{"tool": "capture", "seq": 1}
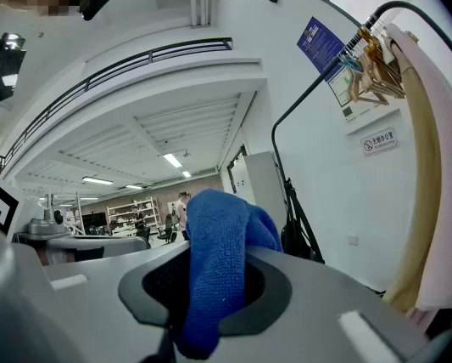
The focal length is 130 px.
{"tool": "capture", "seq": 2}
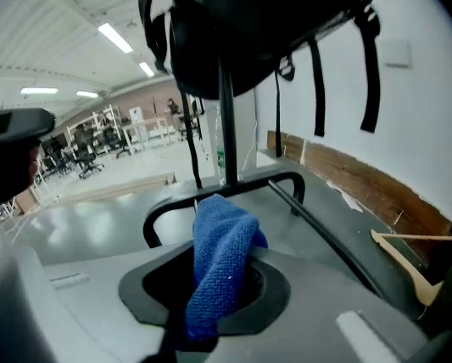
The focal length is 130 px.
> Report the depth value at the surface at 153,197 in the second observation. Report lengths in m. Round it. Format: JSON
{"answer_m": 0.6}
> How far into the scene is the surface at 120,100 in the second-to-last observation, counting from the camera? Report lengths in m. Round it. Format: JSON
{"answer_m": 1.0}
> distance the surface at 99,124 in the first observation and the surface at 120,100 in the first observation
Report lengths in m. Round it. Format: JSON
{"answer_m": 0.5}
